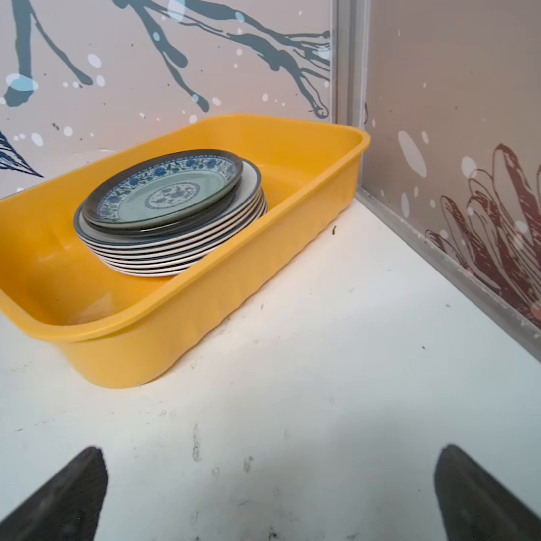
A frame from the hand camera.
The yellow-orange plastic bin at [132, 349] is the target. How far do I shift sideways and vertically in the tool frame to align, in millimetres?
Aligning the claw with the yellow-orange plastic bin at [132, 349] in the end effector's frame takes 77 millimetres left and 36 millimetres down.

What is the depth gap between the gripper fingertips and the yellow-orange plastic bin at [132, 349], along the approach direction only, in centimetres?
The along-axis distance from the fingertips to the yellow-orange plastic bin at [132, 349] works out to 9.1 centimetres.

